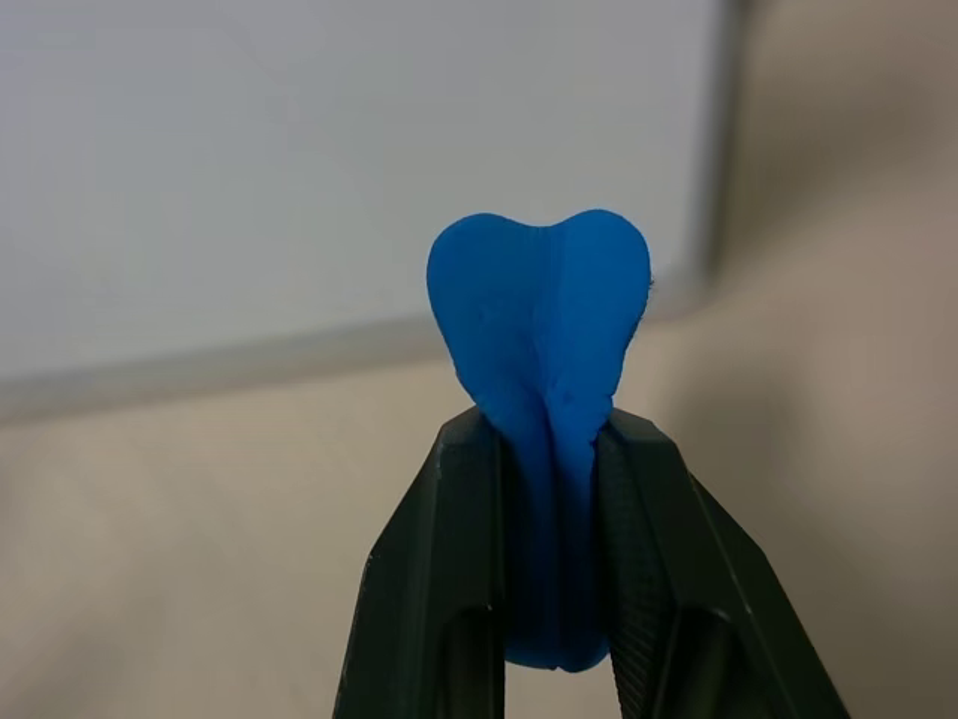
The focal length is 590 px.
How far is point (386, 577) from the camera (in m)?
0.06
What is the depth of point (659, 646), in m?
0.06
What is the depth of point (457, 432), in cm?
7.9
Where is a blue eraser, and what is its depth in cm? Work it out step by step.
Location: (536, 306)
Opposite edges: (537, 227), (554, 667)
Span in the image = √((554 - 537)² + (667 - 227)²) = 440 px
Actual span ≈ 6.4 cm
Distance = focal length × actual span / span in the image = 590 × 6.4 / 440 = 8.6 cm
